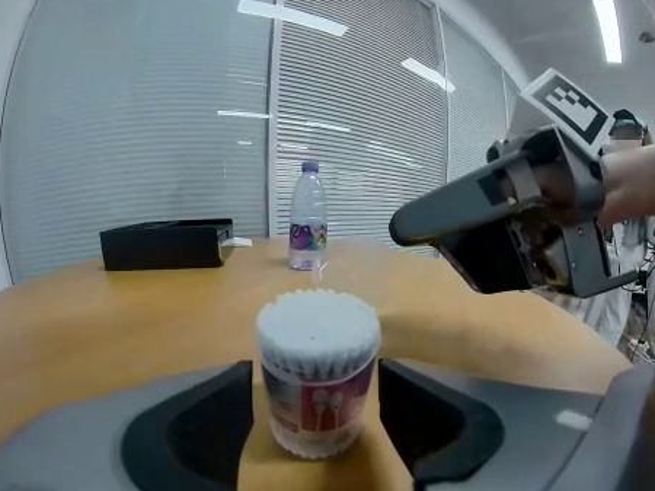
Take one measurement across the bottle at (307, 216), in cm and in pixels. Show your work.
Physical span ≈ 6.5 cm
Edge pixels: (290, 216), (326, 216)
Apparent span = 326 - 290 = 36 px
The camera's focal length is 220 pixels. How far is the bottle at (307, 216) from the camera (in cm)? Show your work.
Distance = focal length · physical span / apparent span = 220 · 6.5 / 36 = 39.7 cm
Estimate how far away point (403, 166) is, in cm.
107.5
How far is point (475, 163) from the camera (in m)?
1.33
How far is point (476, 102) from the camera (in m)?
1.24
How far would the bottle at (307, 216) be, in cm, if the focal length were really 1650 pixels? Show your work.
Distance = focal length · physical span / apparent span = 1650 · 6.5 / 36 = 297.9 cm
